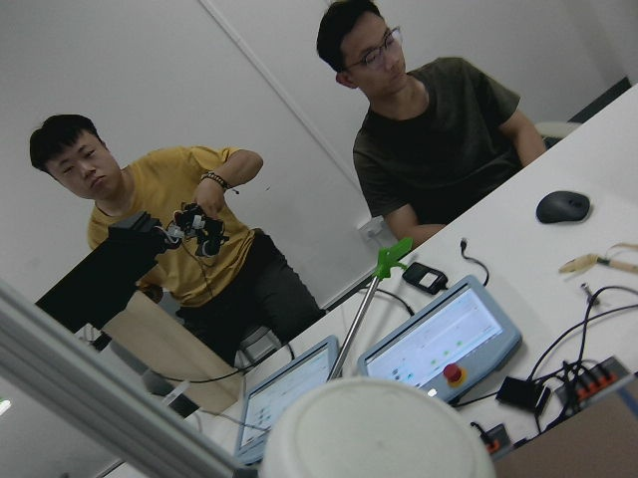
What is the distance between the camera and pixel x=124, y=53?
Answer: 2076 millimetres
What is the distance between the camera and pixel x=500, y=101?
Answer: 1285 millimetres
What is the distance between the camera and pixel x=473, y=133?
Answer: 1306 millimetres
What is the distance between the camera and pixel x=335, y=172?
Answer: 2362 millimetres
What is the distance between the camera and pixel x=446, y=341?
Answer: 838 millimetres
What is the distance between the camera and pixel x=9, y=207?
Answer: 2342 millimetres
